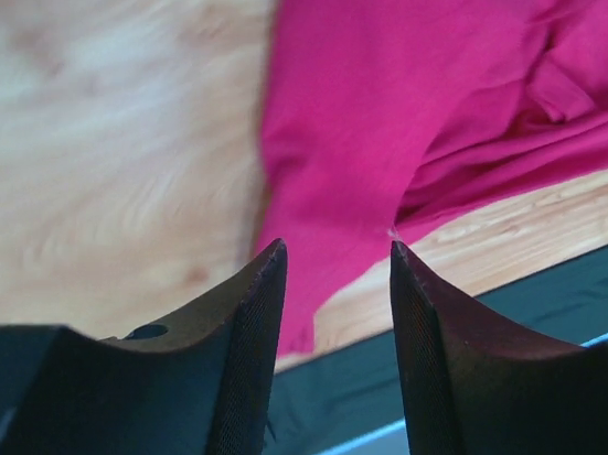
Looking at the image, does the cloth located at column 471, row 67 sit to the right of the end effector? Reply YES or NO.
Answer:
YES.
how far till the fingertips are even with the cloth
Answer:
14.6 cm.
